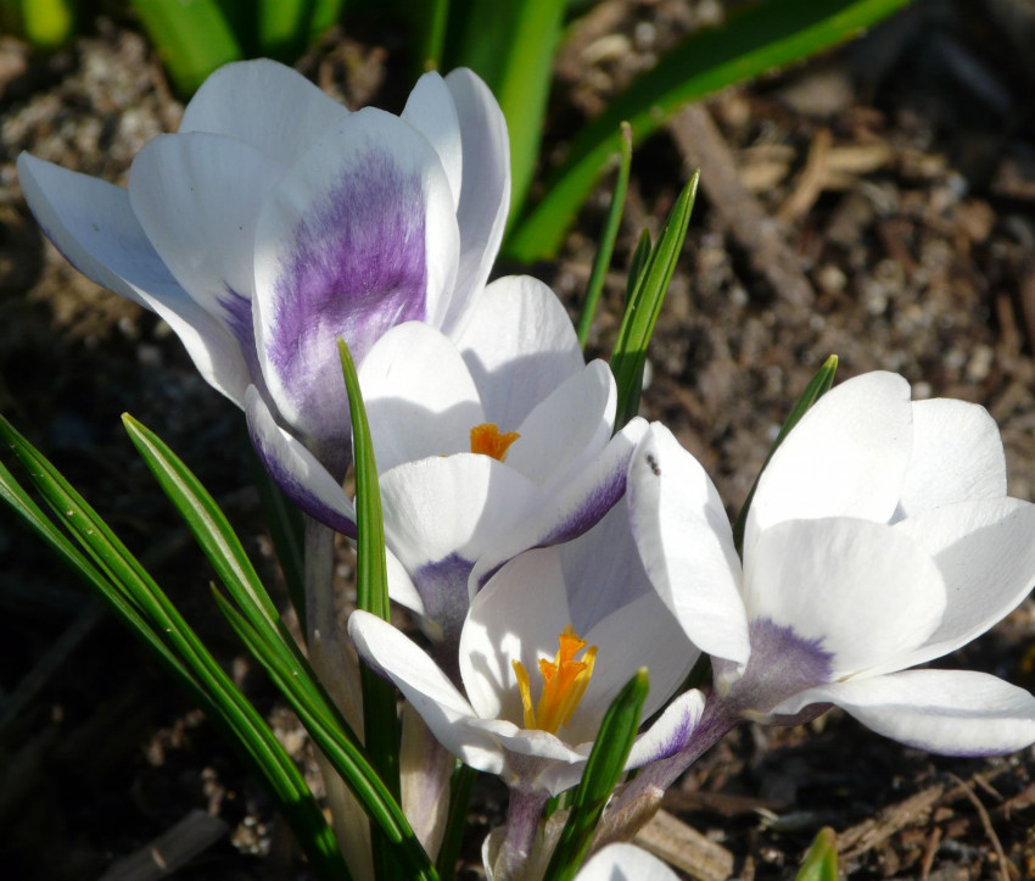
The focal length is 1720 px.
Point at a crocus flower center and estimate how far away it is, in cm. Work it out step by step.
Location: (557, 682)
Endpoints: (532, 728), (581, 639)
Apparent span = sqrt((581 - 532)**2 + (728 - 639)**2) = 102 px
True span ~ 1.0 cm
Depth = focal length * true span / apparent span = 1720 * 1.0 / 102 = 16.9 cm
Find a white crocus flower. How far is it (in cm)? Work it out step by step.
Location: (292, 243)
Endpoints: (99, 283), (508, 195)
Apparent span = sqrt((508 - 99)**2 + (283 - 195)**2) = 418 px
True span ~ 4.3 cm
Depth = focal length * true span / apparent span = 1720 * 4.3 / 418 = 17.7 cm
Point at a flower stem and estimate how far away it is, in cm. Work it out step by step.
Location: (663, 776)
Endpoints: (592, 849), (731, 704)
Apparent span = sqrt((731 - 592)**2 + (849 - 704)**2) = 201 px
True span ~ 2.1 cm
Depth = focal length * true span / apparent span = 1720 * 2.1 / 201 = 18.0 cm
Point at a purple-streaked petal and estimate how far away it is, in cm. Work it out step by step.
Location: (347, 260)
Endpoints: (291, 423), (398, 118)
Apparent span = sqrt((398 - 291)**2 + (423 - 118)**2) = 323 px
True span ~ 3.2 cm
Depth = focal length * true span / apparent span = 1720 * 3.2 / 323 = 17.0 cm
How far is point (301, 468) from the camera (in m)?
0.168
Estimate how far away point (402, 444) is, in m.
0.178
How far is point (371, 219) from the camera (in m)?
0.171
